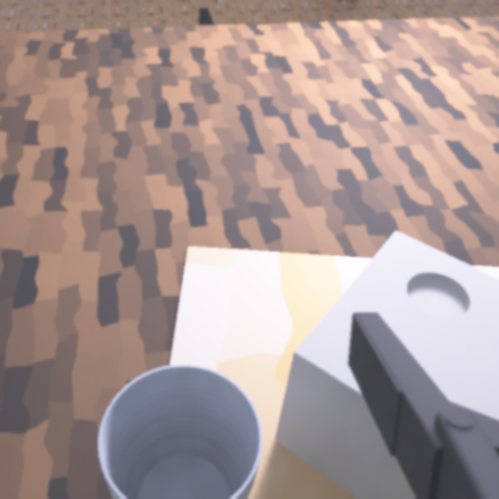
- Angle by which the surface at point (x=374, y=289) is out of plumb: 90°
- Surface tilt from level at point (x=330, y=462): 90°
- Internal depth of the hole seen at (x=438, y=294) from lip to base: 5 mm
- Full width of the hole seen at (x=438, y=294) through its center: 29 mm
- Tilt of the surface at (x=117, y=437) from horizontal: 86°
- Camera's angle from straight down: 46°
